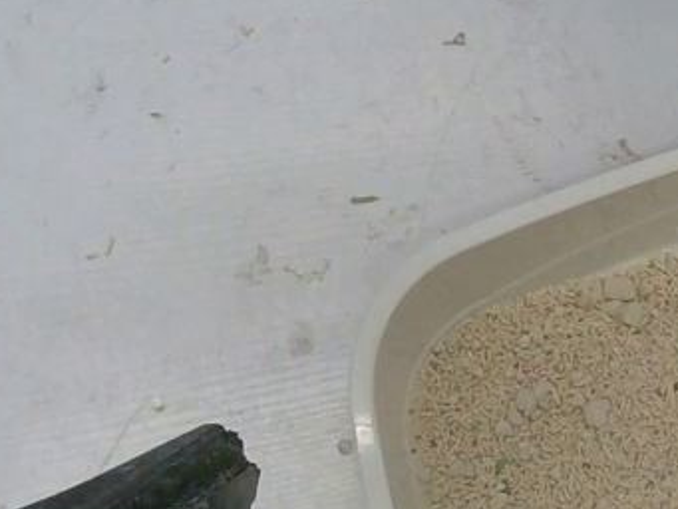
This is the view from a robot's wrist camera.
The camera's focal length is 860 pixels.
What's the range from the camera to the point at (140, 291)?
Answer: 38.7cm.
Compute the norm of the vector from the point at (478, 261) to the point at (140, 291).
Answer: 15.0cm.
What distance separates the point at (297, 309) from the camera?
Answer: 38.1cm.
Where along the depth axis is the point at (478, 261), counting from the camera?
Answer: 31.8cm.
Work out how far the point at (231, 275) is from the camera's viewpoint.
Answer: 38.8cm.
